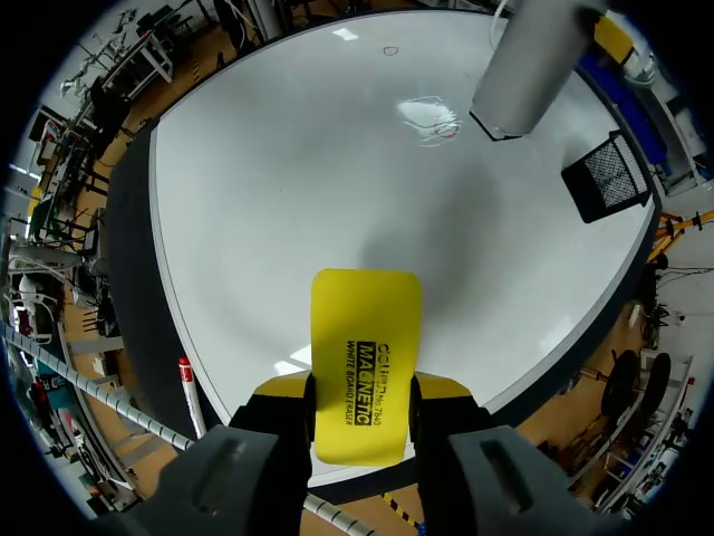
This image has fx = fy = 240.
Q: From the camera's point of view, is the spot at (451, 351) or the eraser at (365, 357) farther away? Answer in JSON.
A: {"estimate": "spot at (451, 351)"}
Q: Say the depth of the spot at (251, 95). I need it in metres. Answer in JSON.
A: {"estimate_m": 0.214}
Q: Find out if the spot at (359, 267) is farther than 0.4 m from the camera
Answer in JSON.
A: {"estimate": false}
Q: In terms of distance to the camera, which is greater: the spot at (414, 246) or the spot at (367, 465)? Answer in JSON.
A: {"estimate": "spot at (414, 246)"}
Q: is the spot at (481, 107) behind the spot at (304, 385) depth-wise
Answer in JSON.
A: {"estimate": true}
